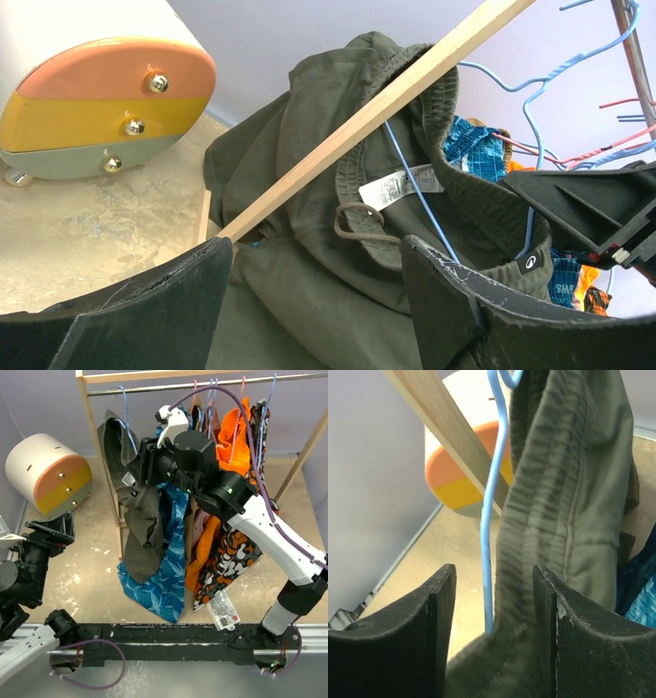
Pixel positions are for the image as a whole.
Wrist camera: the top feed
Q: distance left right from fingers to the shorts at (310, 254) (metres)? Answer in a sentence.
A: To line the gripper up with the shorts at (310, 254), it needs to move 0.019 m to the left.
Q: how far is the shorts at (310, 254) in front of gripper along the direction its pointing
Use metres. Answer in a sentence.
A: To be level with the shorts at (310, 254), the gripper must still advance 0.130 m.
